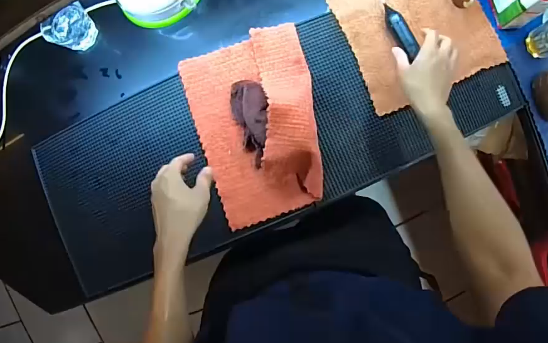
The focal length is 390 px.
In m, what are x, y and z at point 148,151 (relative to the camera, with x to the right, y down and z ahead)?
(-0.213, -0.033, 0.633)

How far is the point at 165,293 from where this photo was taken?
17.01 inches

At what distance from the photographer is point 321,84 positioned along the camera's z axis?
625mm

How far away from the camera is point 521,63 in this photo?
63.3 centimetres

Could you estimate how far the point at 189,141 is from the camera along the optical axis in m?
0.632

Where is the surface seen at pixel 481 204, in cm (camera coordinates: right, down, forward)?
(24.4, 4.2, 40.8)

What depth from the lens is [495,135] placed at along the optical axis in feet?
2.743

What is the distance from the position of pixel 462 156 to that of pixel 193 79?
43.9 cm

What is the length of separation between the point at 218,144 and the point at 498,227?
0.441 metres

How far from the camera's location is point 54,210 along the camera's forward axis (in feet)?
2.066

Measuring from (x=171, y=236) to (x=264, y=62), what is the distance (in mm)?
329

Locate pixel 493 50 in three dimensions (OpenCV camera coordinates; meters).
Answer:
(0.413, -0.223, 0.617)

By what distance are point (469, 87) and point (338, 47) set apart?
0.261 meters

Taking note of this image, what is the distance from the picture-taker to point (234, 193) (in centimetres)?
63.3

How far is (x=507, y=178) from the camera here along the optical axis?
1.011 meters

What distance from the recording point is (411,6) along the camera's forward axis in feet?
2.057
